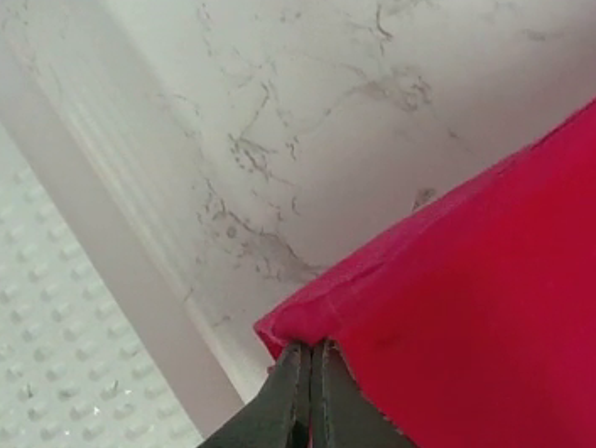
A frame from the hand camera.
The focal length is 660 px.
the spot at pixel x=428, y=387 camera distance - 23.6 centimeters
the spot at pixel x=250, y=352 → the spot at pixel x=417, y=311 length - 7.1 centimeters
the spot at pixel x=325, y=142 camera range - 26.8 centimeters
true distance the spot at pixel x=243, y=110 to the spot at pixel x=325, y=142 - 3.6 centimeters
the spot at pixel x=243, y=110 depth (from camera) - 27.4 centimeters
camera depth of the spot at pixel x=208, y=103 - 27.6 centimeters
